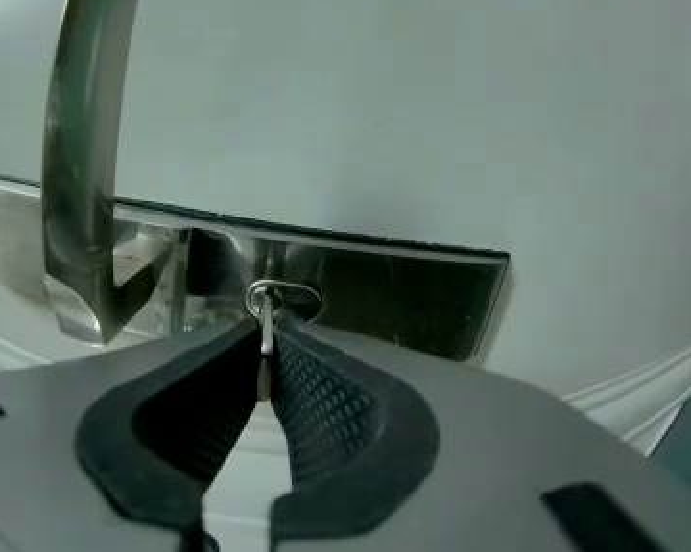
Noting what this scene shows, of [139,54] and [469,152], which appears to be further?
[469,152]

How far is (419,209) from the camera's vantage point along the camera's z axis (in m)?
0.154

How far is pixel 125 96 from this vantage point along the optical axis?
0.097 meters

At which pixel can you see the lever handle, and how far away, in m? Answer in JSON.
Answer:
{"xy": [89, 154], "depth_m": 0.056}

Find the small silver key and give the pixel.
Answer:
[267,324]

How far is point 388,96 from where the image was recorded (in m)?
0.129

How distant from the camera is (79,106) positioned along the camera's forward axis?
0.047 metres

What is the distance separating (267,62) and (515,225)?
17.0 centimetres

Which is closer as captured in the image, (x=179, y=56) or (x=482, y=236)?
(x=179, y=56)

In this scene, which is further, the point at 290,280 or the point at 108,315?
the point at 290,280

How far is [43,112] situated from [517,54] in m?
0.283

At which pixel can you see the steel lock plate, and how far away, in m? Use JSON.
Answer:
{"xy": [425, 288], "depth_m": 0.160}

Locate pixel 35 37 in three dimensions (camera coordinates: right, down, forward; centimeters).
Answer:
(-17.1, -12.4, 6.4)

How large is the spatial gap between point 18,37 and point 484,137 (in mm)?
288

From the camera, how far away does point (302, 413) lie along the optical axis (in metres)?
0.101

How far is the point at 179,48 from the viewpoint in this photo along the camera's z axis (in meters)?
0.094

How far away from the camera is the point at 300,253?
13.9 centimetres

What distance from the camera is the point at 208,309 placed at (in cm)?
14.0

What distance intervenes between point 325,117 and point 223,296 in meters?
0.103

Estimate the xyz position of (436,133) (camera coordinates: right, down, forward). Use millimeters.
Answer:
(51, -72, 142)
